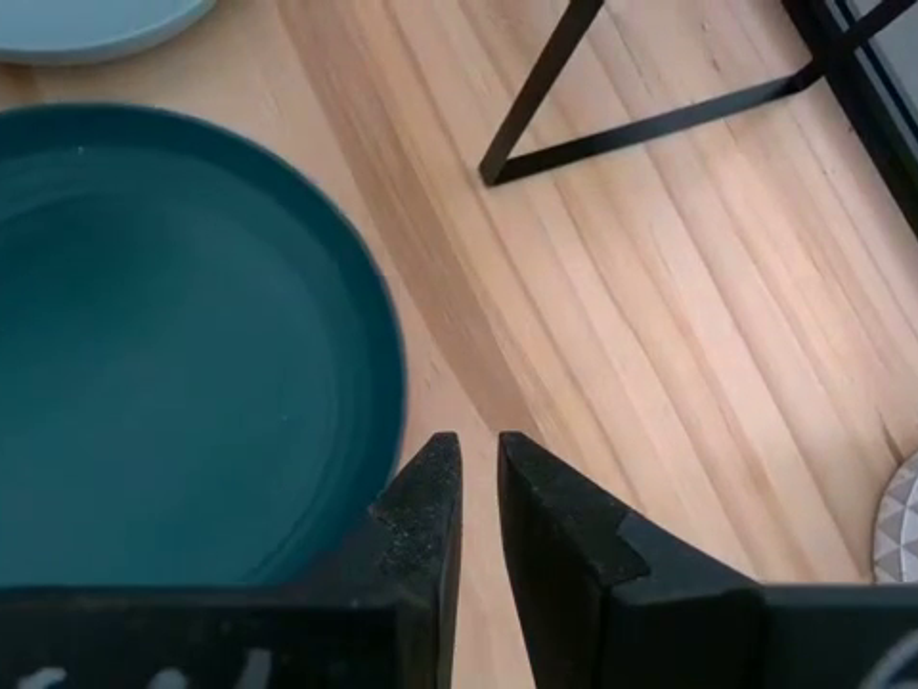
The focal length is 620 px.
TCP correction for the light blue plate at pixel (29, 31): 170 mm left and 88 mm up.
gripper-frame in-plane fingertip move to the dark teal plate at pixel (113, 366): 125 mm left and 30 mm down.
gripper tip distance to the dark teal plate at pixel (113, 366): 171 mm.
